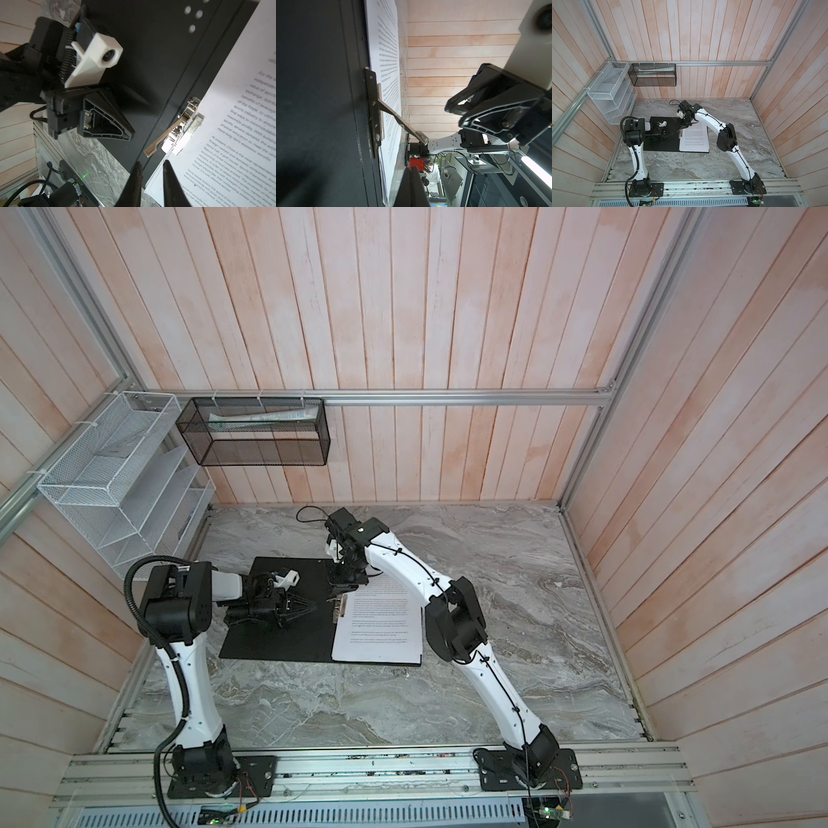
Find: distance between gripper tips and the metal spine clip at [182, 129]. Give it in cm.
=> 8.9 cm
